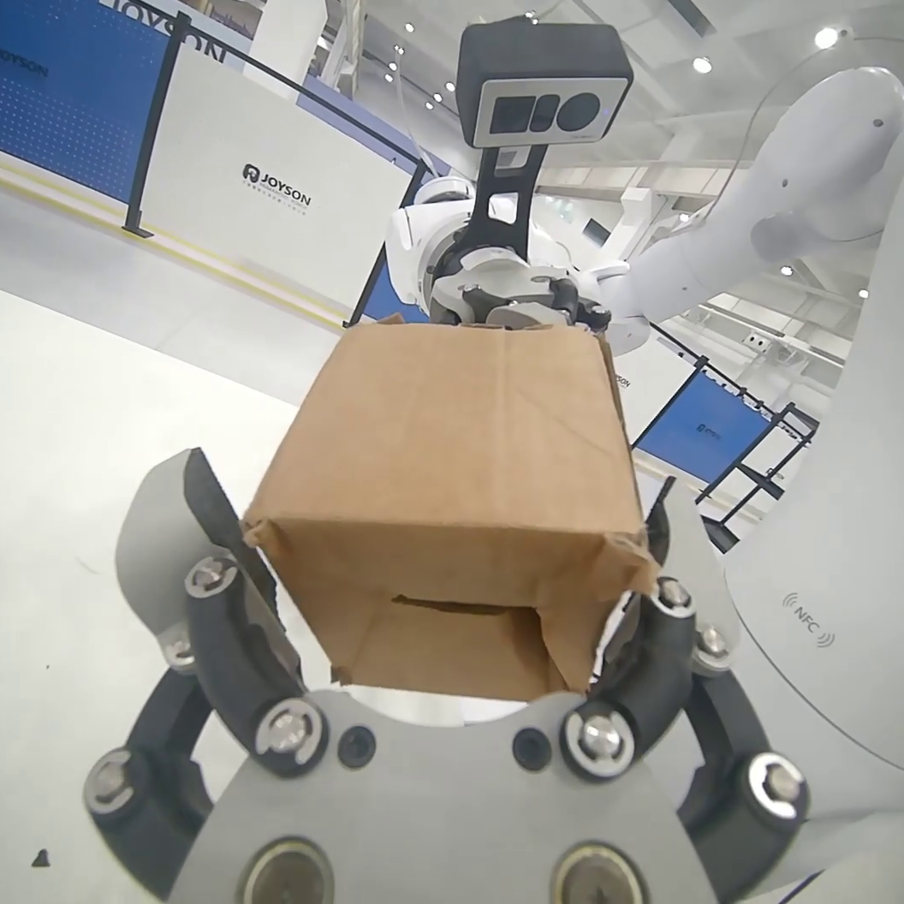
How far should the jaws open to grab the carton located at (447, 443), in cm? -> Best guess: 7.3 centimeters.
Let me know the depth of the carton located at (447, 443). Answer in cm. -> I'd say 8.3 centimeters.
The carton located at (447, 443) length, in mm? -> 104 millimeters, roughly.
